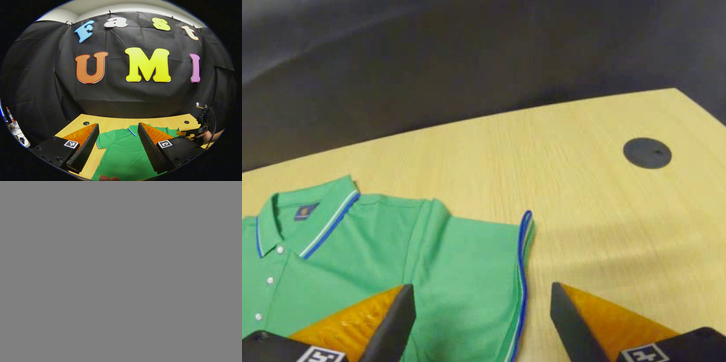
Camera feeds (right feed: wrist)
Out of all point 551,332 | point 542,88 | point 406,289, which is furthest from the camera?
point 542,88

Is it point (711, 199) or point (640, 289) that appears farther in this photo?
point (711, 199)

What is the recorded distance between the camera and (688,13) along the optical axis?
0.253m

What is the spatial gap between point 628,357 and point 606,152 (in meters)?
0.255

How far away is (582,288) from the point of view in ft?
0.583

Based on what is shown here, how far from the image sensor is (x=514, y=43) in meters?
0.316

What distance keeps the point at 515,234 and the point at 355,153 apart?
0.292m

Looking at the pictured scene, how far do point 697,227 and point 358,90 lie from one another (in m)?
0.439

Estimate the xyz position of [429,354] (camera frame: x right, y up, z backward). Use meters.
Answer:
(-0.038, -0.139, -0.159)

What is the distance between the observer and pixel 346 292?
7.92 inches

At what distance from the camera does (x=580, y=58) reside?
33.3 cm

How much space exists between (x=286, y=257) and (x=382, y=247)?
129mm

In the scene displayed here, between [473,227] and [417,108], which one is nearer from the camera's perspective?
[473,227]

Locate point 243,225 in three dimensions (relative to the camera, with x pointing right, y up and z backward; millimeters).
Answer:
(-360, -84, -300)

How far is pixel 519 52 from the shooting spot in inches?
12.77

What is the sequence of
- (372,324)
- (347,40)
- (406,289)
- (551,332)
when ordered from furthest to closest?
(347,40), (551,332), (406,289), (372,324)

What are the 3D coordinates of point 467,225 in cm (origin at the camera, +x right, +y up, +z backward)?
(-1.4, -4.6, -24.5)

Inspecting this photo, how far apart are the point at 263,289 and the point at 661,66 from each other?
0.626 metres

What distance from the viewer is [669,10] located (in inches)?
10.13

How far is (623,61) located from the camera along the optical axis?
334 millimetres

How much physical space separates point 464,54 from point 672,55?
319 millimetres

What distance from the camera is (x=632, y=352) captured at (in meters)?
0.066

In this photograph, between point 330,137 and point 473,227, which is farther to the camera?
point 330,137
